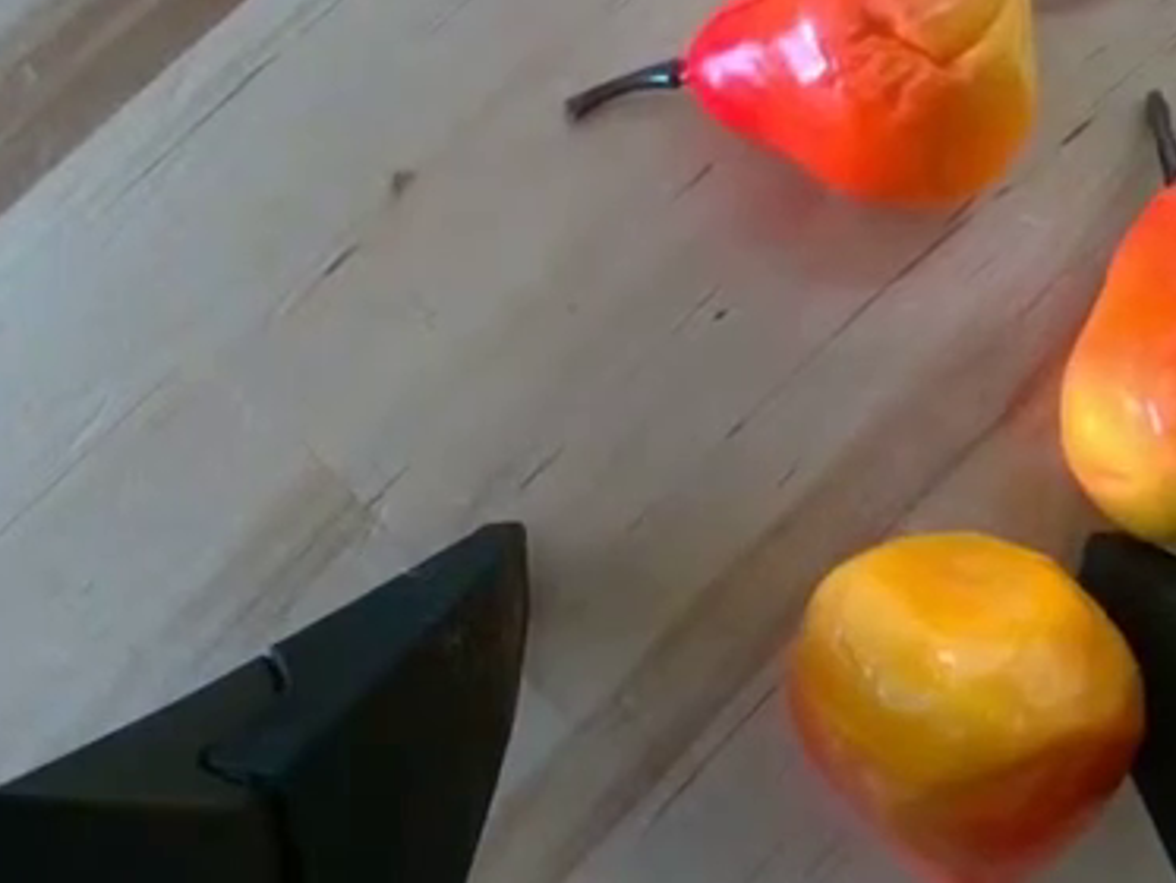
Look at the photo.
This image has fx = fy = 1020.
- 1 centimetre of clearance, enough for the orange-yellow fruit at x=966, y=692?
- No.
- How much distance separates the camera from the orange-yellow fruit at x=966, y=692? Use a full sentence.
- Looking through the camera, the orange-yellow fruit at x=966, y=692 is about 8.4 centimetres away.
